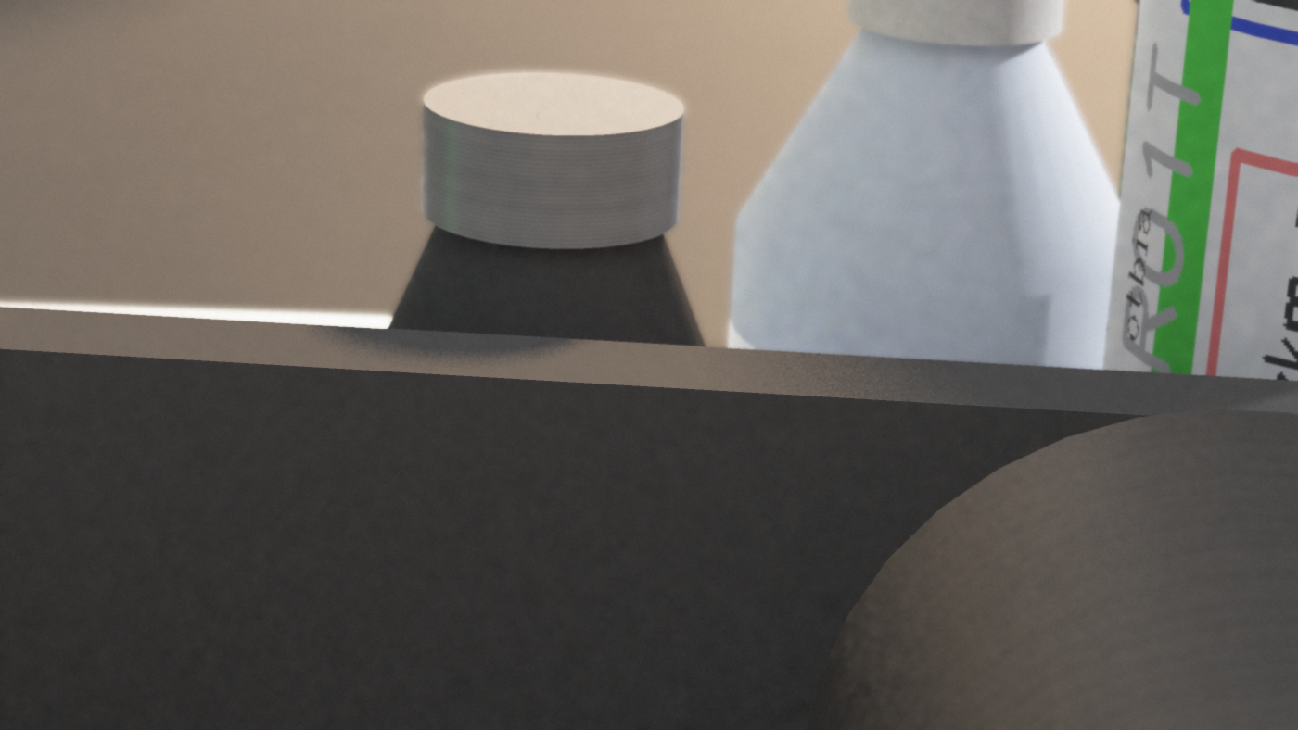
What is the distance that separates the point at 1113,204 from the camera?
0.407m

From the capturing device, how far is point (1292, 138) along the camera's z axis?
1.083 ft

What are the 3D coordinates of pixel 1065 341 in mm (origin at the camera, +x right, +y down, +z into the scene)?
(57, -3, 396)

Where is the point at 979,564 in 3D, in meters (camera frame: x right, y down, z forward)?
(0.026, 0.016, 0.230)

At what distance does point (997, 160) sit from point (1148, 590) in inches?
7.23

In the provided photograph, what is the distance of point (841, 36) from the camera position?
3.290 ft

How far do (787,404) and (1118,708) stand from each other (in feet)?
0.289

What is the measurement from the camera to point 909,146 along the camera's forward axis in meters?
0.393

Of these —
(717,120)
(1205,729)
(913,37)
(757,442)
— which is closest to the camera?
(1205,729)

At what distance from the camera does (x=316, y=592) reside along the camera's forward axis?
29.5 cm

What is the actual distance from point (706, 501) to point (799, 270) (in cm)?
11.1

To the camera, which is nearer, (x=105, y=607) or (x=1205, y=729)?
(x=1205, y=729)

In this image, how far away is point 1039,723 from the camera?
20.7cm

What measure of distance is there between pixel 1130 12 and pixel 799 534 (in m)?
0.804

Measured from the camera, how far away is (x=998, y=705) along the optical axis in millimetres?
212

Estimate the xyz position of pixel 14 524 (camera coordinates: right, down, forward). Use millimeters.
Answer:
(-64, 16, 295)

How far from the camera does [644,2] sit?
1.042 meters

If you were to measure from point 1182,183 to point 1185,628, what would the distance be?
14.5cm

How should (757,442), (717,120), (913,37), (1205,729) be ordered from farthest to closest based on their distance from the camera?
(717,120) > (913,37) > (757,442) > (1205,729)

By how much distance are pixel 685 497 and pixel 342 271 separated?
438 millimetres

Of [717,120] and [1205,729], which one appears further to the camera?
[717,120]

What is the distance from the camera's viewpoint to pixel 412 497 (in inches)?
11.48
